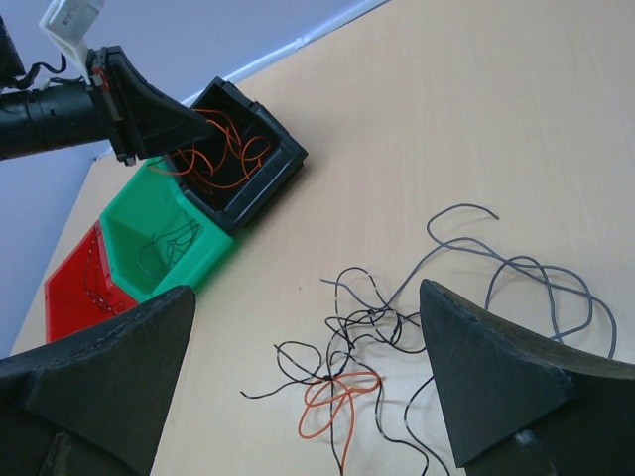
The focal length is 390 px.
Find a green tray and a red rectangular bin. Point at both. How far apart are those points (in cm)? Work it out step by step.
Green tray: at (164, 245), depth ≈ 52.9 cm
Red rectangular bin: at (80, 297), depth ≈ 52.9 cm
Difference across the image ≈ 13.6 cm
Depth difference = 52.9 − 52.9 = 0.0 cm
Straight-line distance = √(difference across the image² + depth difference²) = √(13.6² + 0.0²) = 13.6 cm
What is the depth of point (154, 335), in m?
0.11
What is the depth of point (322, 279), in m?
0.35
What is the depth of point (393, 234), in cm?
33.4
